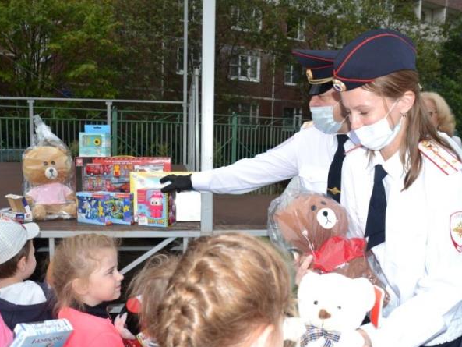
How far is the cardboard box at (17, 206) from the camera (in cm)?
352.3
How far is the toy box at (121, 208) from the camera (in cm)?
355.7
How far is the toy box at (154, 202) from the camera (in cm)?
350.4
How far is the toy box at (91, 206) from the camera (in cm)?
360.2
